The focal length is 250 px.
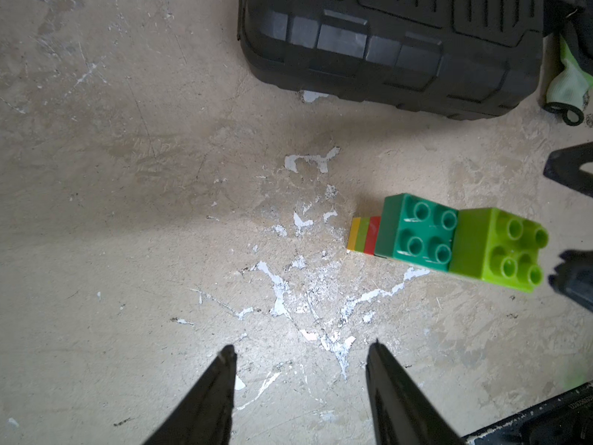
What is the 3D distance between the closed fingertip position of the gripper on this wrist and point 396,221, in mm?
73

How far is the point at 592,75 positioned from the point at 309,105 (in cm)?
38.0

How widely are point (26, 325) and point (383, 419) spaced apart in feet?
0.88

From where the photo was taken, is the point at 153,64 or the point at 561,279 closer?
the point at 561,279

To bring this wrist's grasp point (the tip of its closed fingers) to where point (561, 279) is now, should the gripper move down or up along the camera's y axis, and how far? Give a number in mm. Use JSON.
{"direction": "up", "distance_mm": 30}

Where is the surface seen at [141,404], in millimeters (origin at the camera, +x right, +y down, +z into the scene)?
(-131, 144, 220)

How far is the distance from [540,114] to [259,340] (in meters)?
0.43

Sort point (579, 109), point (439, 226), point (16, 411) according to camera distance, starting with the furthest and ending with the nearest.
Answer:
point (579, 109) → point (16, 411) → point (439, 226)

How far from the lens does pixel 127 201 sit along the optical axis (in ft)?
0.72

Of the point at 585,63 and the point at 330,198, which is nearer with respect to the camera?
the point at 330,198

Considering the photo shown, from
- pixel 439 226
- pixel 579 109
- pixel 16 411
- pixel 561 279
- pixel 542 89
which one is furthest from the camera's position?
pixel 542 89

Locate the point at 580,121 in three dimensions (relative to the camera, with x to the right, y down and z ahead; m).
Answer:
(0.362, -0.121, 0.299)

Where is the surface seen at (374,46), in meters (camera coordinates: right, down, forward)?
(0.060, -0.125, 0.185)

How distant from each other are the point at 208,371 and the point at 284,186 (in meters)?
0.18

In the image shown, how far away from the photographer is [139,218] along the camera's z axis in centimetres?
22.2

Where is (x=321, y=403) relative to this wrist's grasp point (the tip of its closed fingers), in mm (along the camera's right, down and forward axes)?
(21, 120, 154)

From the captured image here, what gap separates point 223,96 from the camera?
236mm

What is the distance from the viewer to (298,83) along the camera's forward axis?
0.730ft

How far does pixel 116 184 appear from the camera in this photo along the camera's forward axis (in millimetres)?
218

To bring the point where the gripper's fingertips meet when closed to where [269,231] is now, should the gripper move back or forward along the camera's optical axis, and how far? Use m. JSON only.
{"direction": "forward", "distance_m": 0.147}

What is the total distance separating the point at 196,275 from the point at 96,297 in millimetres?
78

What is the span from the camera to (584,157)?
0.432ft

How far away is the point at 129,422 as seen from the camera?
218 mm

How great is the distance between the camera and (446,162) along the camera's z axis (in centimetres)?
28.3

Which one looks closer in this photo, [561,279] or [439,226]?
[561,279]

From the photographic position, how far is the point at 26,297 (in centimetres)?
20.6

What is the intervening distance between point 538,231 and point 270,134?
0.687ft
